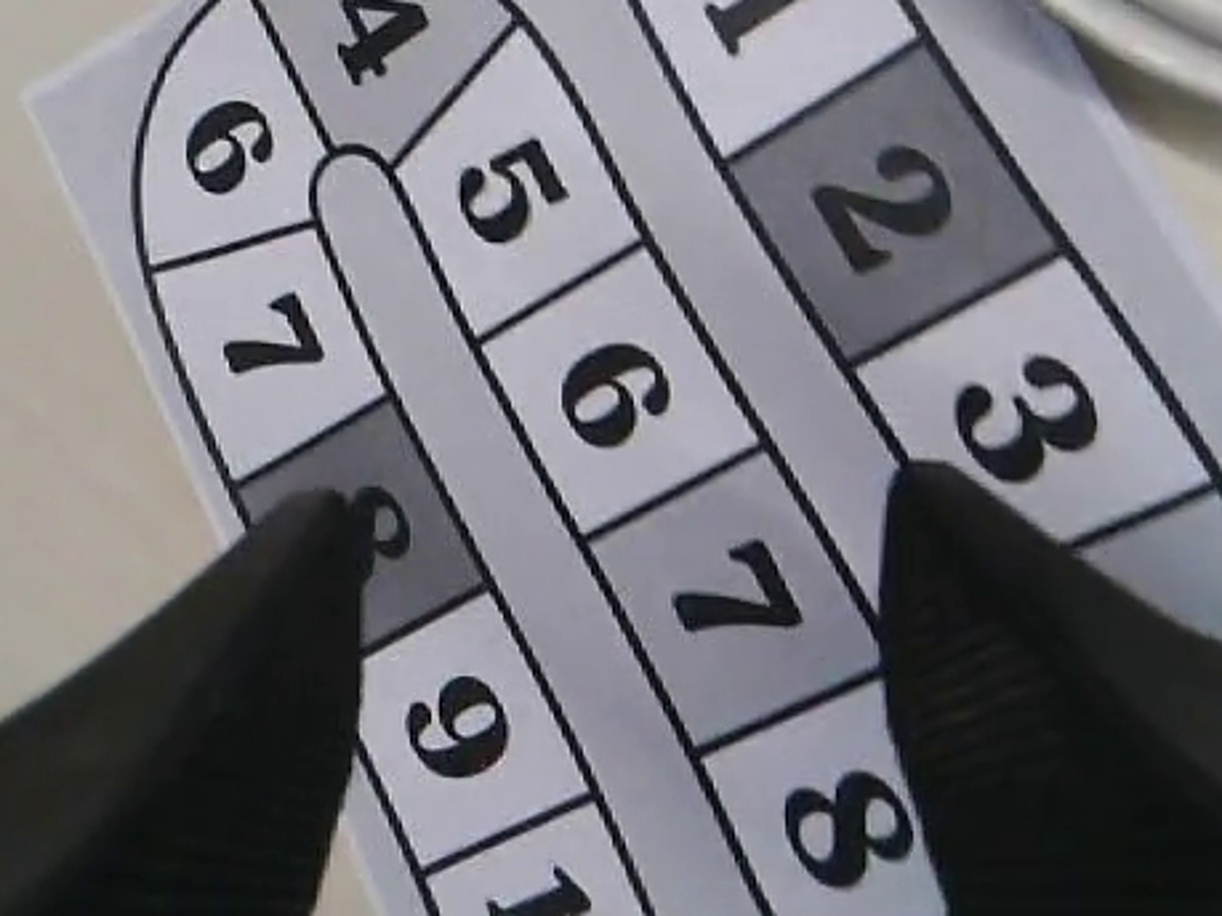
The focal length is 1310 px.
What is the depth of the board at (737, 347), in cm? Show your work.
Real span ≈ 17.0 cm
Edge pixels: (369, 521), (1132, 161)
Span in the image = √((1132 - 369)² + (521 - 161)²) = 844 px
Depth = focal length · real span / span in the image = 1310 · 17.0 / 844 = 26.4 cm
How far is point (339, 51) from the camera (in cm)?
29.2
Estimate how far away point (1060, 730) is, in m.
0.079
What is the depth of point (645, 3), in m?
0.266
